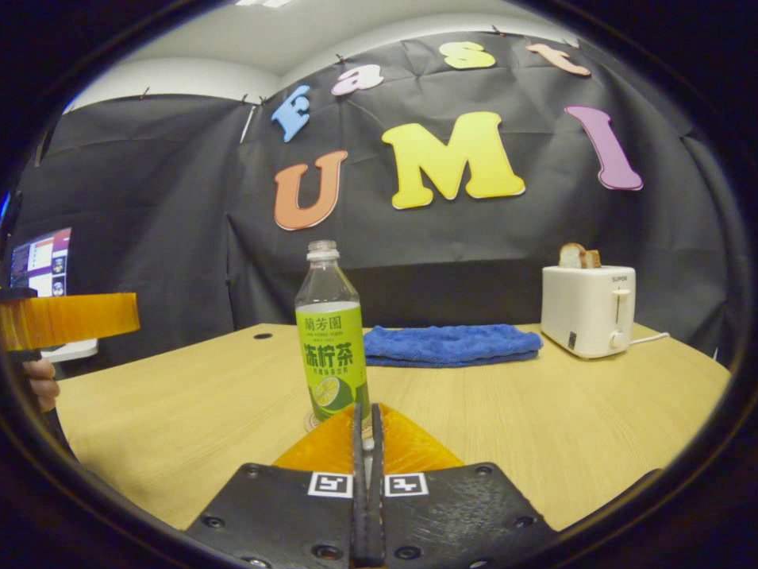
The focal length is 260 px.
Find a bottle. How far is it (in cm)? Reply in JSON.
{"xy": [329, 320], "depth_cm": 19.8}
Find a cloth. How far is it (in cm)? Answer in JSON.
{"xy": [452, 346], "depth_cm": 42.3}
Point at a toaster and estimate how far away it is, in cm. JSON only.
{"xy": [586, 319], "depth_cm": 28.0}
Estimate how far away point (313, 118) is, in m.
0.796
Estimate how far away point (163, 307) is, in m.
0.750
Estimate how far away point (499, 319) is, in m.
0.550
